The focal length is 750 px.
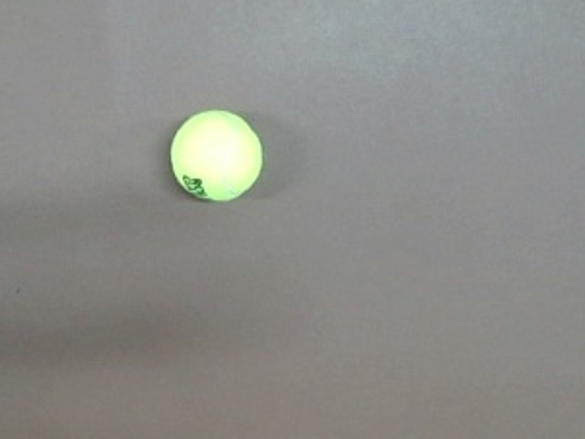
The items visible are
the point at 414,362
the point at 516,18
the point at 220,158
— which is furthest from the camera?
the point at 414,362

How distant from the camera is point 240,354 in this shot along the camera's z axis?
2.056 feet

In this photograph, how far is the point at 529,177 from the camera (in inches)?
24.13

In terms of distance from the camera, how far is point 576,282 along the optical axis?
631 millimetres

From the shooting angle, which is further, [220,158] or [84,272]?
[84,272]

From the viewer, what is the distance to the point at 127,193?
0.598 meters

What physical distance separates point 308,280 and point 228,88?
167 mm

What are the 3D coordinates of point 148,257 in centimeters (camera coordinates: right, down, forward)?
(-11.8, 3.1, 60.8)

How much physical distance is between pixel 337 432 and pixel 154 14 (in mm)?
375

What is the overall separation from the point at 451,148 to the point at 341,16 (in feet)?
0.443

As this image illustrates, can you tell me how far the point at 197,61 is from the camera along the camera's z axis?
1.913ft

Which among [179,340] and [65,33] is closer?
[65,33]

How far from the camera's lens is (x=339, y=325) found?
627 mm

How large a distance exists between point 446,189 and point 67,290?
1.045 ft

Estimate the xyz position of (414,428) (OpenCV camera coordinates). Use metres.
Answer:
(0.104, 0.180, 0.647)

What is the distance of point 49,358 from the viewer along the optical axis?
24.30 inches

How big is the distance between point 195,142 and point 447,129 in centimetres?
20.1

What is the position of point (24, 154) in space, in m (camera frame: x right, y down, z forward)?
(-0.213, -0.052, 0.587)

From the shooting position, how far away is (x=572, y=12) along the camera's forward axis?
592mm

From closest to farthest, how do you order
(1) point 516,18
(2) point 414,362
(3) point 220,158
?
(3) point 220,158, (1) point 516,18, (2) point 414,362

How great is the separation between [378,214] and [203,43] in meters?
0.193

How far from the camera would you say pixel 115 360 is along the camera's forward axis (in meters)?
0.621

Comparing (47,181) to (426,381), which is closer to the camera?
(47,181)
